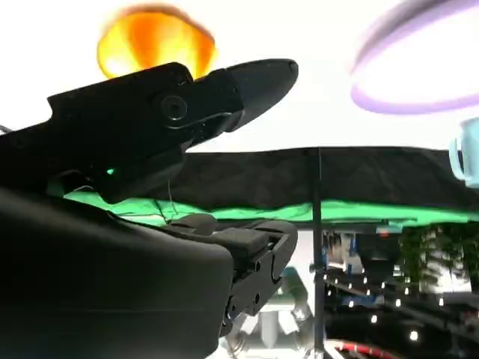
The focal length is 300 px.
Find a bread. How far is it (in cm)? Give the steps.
Location: (156, 41)
Opposite edges: (99, 41), (214, 41)
Apparent size = 214 − 99 = 115 px
True size ≈ 9.4 cm
Depth = focal length × true size ÷ apparent size = 300 × 9.4 ÷ 115 = 24.5 cm
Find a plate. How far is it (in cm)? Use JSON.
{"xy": [419, 83], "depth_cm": 31.6}
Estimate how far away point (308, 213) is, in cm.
93.6
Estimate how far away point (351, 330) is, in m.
4.682
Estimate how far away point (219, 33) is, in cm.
25.3
